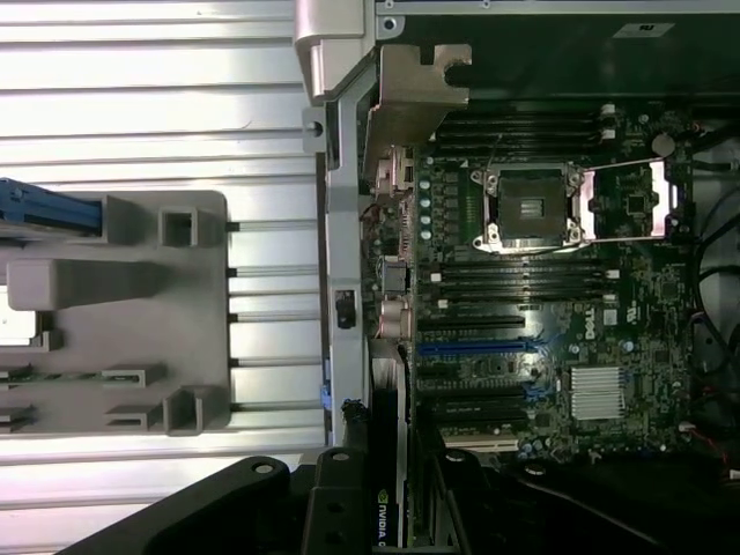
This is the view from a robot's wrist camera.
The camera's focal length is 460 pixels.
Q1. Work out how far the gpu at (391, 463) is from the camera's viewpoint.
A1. It's about 13.5 cm away.

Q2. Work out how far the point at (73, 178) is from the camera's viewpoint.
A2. It's about 39.5 cm away.

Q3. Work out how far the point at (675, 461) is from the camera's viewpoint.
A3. It's about 37.9 cm away.

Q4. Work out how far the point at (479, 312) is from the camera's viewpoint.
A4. It's about 38.6 cm away.

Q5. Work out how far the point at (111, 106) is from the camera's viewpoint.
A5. It's about 39.3 cm away.

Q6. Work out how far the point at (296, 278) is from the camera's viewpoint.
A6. It's about 40.1 cm away.

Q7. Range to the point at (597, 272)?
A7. I'd say 38.4 cm.

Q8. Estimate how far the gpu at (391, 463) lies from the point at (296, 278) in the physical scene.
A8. Just about 28.0 cm.

